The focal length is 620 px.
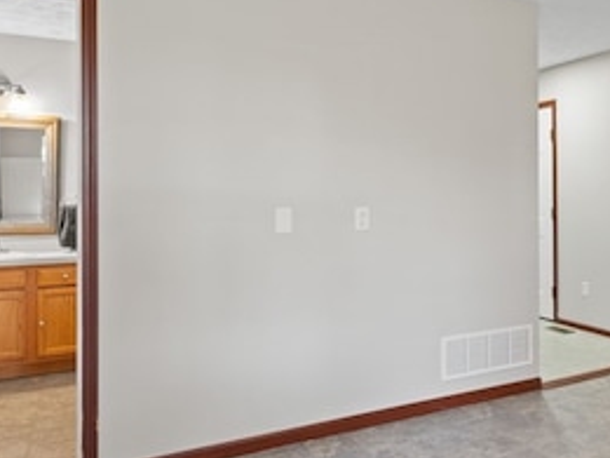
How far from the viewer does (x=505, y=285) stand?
376cm

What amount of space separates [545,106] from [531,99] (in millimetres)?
2035

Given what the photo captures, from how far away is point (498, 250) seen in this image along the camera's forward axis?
374cm

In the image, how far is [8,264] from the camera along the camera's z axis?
193 inches

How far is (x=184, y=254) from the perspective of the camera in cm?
316

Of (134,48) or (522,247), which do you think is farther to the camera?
(522,247)

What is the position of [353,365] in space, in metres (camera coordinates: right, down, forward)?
(0.29, 0.73, 3.44)

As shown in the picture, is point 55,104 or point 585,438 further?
point 55,104

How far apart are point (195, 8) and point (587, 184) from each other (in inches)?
143

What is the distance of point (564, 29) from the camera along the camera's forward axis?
13.8 feet

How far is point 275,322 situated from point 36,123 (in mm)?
3038

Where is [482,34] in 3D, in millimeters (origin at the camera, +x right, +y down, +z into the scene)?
(1083, -1199, 3637)

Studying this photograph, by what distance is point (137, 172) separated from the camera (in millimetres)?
3086

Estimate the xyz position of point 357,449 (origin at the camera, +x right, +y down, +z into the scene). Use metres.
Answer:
(0.29, 1.10, 3.19)

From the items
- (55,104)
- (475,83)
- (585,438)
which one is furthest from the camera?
(55,104)

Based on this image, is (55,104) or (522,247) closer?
(522,247)

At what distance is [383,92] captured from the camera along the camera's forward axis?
3447mm

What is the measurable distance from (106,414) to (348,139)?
5.57 ft

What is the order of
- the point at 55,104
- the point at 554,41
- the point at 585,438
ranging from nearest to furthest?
the point at 585,438 → the point at 554,41 → the point at 55,104

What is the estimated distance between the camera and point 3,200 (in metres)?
5.42

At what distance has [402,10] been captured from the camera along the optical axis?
3.46 m

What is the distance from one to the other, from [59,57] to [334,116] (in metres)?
2.94

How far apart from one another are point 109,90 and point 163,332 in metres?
1.11
